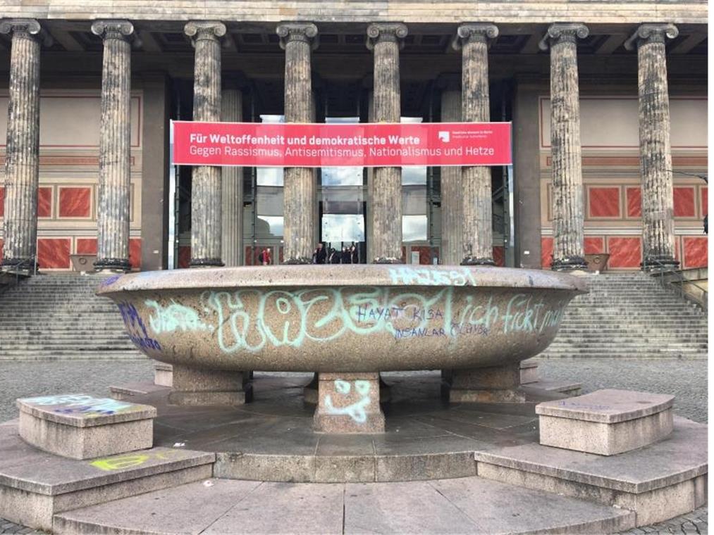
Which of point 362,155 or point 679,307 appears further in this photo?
point 362,155

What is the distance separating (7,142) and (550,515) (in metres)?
25.1

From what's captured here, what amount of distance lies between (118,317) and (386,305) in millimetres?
15976

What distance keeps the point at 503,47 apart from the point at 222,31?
43.5 feet

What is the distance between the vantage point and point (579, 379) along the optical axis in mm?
10463

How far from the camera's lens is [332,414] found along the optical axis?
14.7 feet

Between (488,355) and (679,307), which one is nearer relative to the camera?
(488,355)

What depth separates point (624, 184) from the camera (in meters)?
28.7

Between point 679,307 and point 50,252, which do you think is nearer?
point 679,307

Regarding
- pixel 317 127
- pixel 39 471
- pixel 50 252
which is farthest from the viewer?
pixel 50 252

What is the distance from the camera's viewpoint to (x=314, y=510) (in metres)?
3.26

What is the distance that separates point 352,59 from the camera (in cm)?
2845

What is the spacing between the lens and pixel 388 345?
13.6ft

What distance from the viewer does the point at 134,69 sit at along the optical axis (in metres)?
27.7

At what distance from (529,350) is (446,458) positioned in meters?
1.50

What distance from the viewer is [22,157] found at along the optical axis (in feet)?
74.1

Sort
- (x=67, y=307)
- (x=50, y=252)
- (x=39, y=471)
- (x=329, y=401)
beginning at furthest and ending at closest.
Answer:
(x=50, y=252)
(x=67, y=307)
(x=329, y=401)
(x=39, y=471)

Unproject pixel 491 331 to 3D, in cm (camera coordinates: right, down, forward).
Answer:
(101, 48, 443)

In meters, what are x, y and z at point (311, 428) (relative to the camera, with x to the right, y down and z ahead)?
(-0.36, 1.28, 4.65)

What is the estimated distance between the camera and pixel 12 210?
2235cm

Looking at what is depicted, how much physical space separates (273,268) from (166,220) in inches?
1018

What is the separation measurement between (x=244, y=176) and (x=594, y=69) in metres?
18.2

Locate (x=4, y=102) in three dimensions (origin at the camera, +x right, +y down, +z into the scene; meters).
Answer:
(-16.52, -7.75, 27.33)
